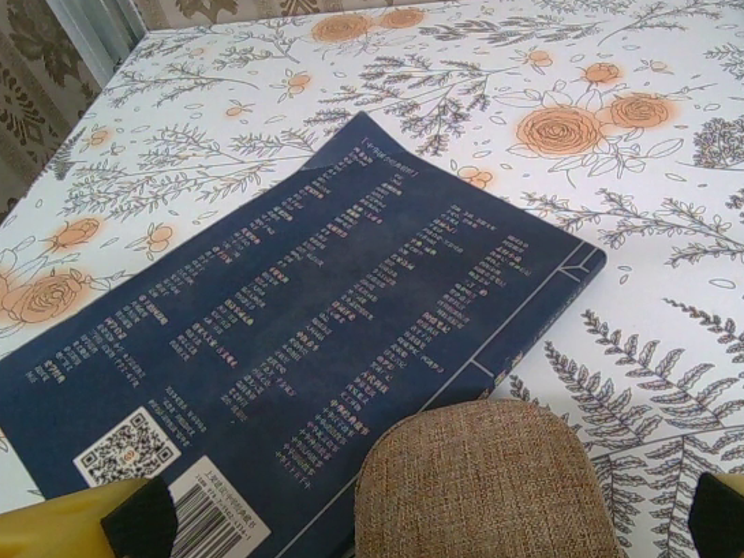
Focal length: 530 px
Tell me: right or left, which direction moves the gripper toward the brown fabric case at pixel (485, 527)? Right.
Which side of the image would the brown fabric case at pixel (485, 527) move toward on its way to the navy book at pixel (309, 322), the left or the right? Left.
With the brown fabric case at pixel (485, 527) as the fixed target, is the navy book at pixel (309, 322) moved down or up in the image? Down.
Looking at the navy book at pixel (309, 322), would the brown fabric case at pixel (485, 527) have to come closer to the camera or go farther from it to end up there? Farther.
